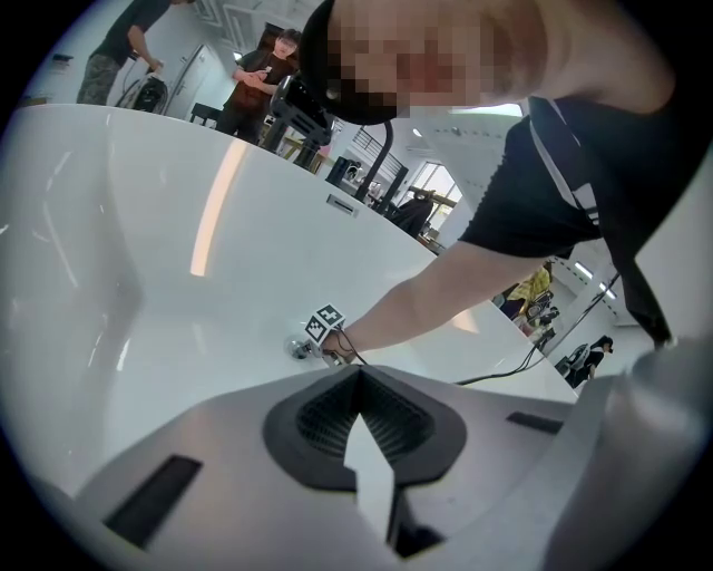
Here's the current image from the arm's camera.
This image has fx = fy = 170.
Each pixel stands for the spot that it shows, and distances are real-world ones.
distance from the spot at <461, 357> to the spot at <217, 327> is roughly 100 cm
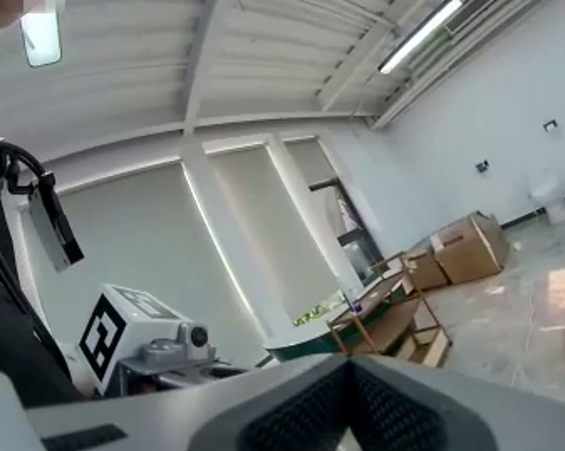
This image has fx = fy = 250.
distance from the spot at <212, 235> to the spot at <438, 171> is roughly 325 cm
